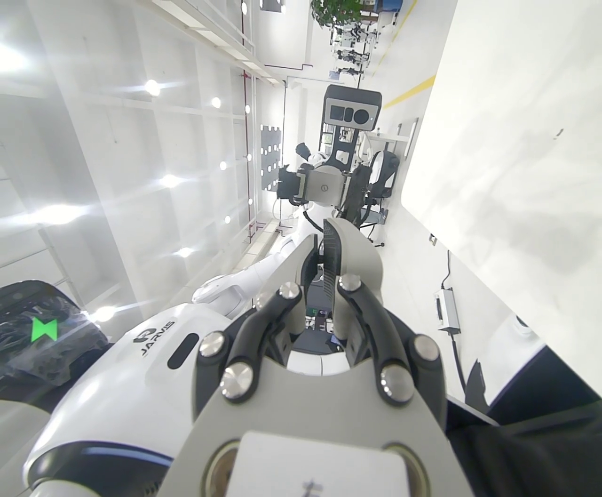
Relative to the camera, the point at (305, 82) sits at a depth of 615.8 cm.
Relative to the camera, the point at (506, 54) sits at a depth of 34.6 cm.
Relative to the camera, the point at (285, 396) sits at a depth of 5.6 cm.
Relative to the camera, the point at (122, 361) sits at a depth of 35.5 cm.
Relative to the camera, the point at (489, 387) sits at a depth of 63.2 cm.
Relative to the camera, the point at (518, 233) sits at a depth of 27.7 cm.
